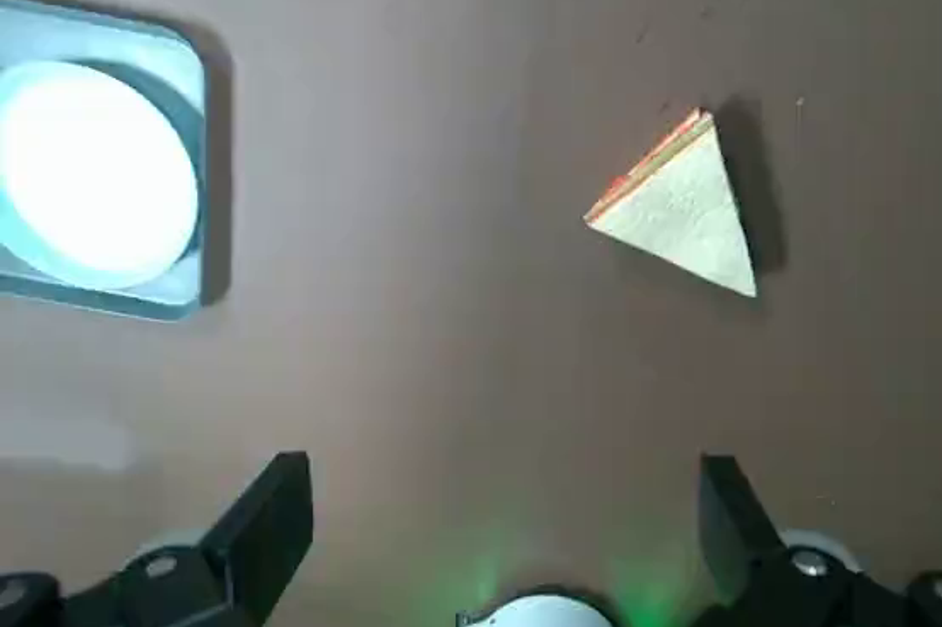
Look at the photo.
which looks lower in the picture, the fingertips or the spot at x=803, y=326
The fingertips.
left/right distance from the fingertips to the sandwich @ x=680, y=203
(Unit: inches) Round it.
4 in right.
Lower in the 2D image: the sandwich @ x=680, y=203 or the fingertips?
The fingertips.
